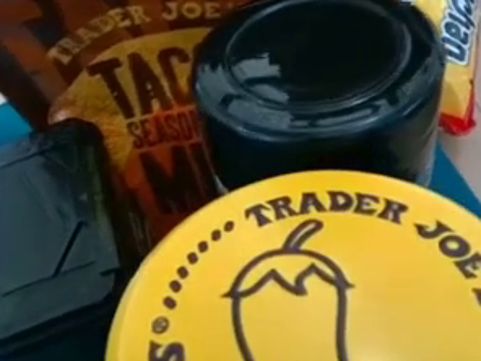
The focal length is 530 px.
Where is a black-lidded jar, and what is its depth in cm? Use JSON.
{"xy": [319, 67], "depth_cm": 8.7}
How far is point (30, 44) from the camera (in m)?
0.114
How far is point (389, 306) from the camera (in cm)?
6.0
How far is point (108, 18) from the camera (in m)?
0.110
